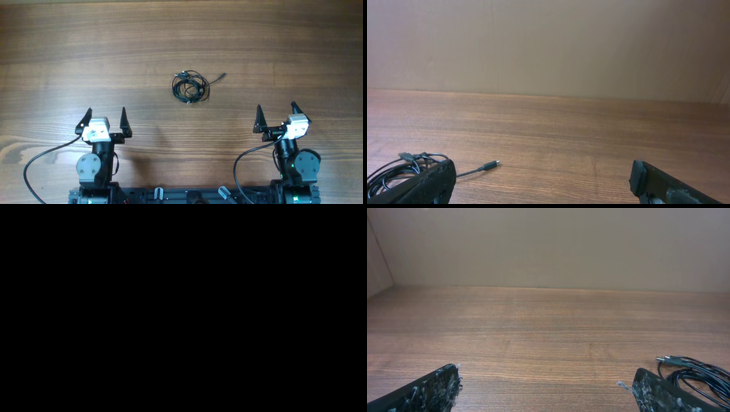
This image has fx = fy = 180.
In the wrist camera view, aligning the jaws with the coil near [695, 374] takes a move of 24.3 cm to the right and 15.5 cm down.
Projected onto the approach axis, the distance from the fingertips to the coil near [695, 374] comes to 15.3 cm.
